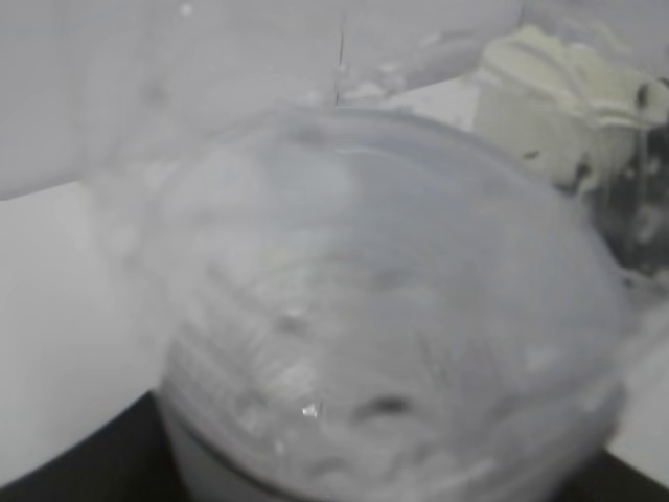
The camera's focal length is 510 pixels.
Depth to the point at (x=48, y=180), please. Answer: 0.360 metres
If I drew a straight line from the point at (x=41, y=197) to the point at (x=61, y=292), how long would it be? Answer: 0.105 metres
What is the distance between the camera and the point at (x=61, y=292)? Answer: 0.280 metres
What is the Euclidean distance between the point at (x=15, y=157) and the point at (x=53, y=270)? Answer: 0.096 metres
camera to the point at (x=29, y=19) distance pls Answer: 0.303 metres
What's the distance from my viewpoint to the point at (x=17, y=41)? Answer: 0.305 metres
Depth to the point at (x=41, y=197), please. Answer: 0.351 metres
